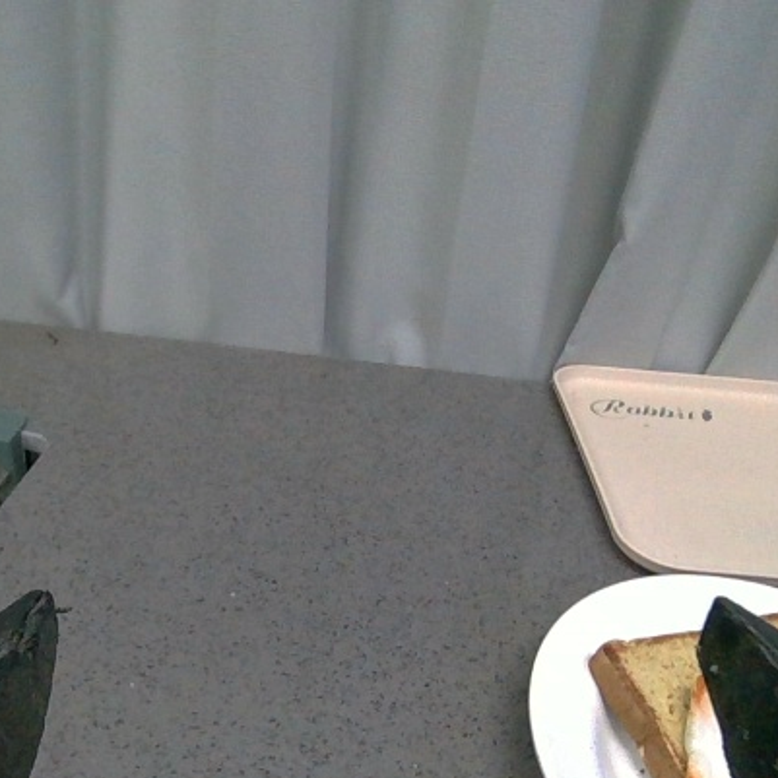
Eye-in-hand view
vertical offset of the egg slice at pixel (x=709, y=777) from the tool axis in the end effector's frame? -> down 7.5 inches
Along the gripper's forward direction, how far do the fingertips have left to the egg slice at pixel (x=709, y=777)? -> about 5.1 inches
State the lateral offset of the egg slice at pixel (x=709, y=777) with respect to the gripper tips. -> right 6.1 inches
